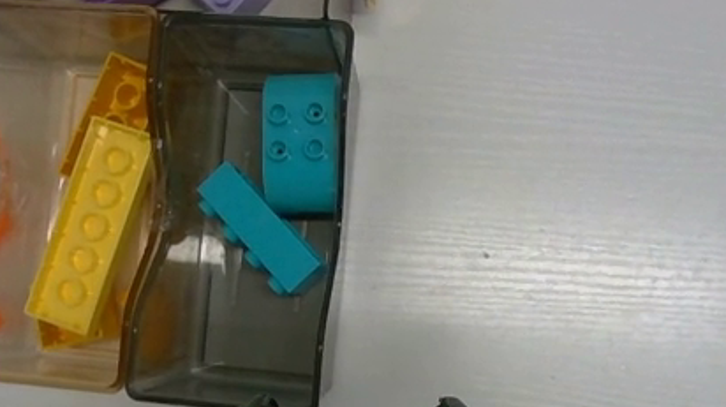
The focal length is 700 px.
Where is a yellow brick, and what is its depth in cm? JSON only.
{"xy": [97, 219], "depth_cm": 30.7}
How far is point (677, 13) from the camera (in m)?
0.324
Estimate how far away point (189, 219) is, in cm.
32.2
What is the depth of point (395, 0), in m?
0.337
